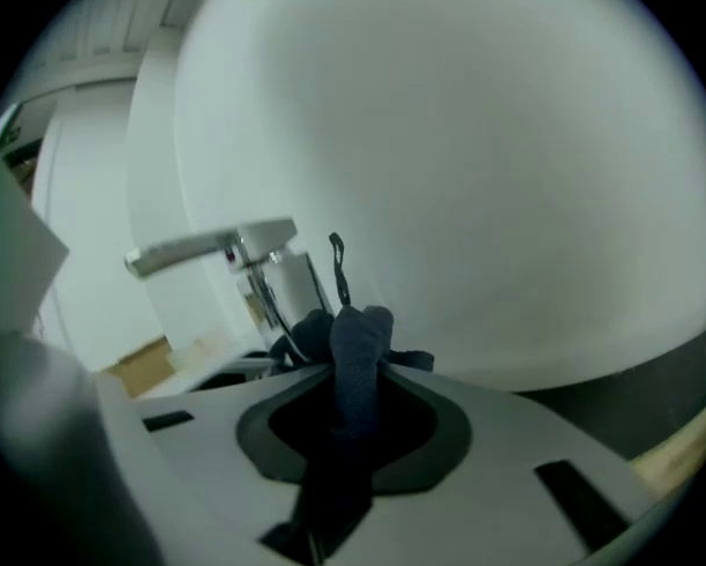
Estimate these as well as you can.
Farther one, the surface at (403, 305) or the surface at (400, 238)? the surface at (403, 305)
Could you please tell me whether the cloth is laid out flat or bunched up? Bunched up
Depth estimate for the surface at (502, 208), please. 8.2 cm
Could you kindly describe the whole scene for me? This is a wide-angle, slightly blurry view from a camera mounted on a gripper, with its pale and black parts filling the bottom of the frame. A dark, bunched-up cloth with a thin hanging loop is at the gripper, beside a shiny chrome faucet. A large, smooth pale surface takes up much of the background, with white walls or panels and a brownish object off to the left.
Camera distance of the dark blue cloth at (351, 332)? 10.2 cm
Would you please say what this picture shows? A gripper is at a dark blue cloth with a small loop, next to a chrome faucet and in front of a large pale surface.
